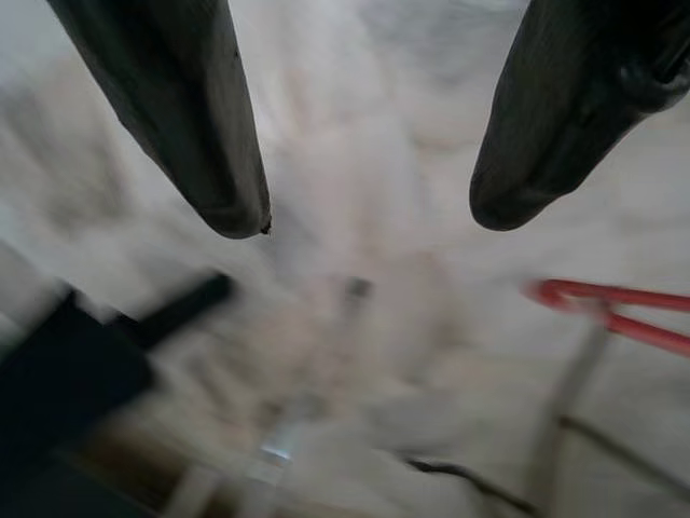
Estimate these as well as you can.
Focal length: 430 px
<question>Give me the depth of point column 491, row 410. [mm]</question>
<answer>Looks like 876 mm.</answer>
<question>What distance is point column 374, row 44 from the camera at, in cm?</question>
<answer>Estimated at 62.4 cm.</answer>
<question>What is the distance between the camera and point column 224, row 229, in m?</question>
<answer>Close to 0.093 m.</answer>
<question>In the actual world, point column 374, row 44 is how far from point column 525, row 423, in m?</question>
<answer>roughly 0.758 m</answer>
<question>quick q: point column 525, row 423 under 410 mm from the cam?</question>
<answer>no</answer>
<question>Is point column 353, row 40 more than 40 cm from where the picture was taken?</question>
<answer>yes</answer>
